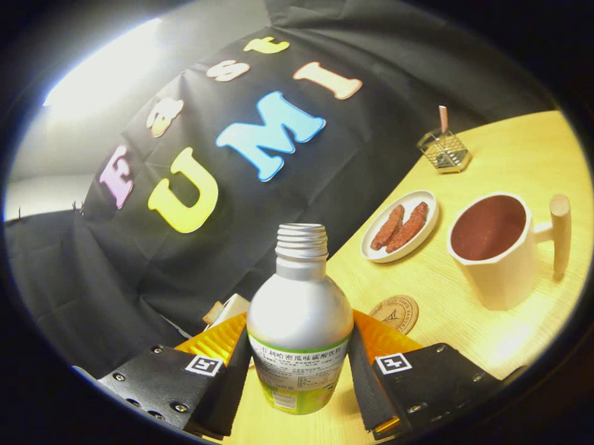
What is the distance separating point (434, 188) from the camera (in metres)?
0.421

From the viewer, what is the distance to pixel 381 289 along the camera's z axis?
1.053ft

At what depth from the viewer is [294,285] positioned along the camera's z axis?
0.330ft

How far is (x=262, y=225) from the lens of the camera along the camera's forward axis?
684 millimetres

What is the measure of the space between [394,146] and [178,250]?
947 millimetres

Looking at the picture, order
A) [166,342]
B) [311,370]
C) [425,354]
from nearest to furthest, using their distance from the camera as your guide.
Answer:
[425,354], [311,370], [166,342]

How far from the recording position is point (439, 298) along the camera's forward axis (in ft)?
0.638

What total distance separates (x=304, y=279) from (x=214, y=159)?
2.339ft

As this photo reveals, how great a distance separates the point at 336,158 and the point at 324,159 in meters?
0.043

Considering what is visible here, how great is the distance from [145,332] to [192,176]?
825 millimetres

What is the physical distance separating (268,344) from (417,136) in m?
0.871

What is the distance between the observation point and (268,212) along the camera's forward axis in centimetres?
67.9

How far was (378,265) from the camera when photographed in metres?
0.389

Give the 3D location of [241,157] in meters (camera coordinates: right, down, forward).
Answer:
(-0.197, -0.263, 0.666)

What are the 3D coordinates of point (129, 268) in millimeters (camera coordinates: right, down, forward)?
(-832, 248, 724)

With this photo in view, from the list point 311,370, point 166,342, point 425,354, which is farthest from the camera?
point 166,342

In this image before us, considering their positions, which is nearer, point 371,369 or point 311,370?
point 371,369

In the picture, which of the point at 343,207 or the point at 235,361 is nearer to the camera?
the point at 235,361

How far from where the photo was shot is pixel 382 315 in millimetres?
227

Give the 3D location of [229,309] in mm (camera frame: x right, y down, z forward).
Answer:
(-161, 235, 423)

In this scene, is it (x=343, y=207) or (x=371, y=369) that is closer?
(x=371, y=369)

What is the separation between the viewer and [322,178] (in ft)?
2.176

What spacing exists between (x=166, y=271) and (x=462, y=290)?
0.948m
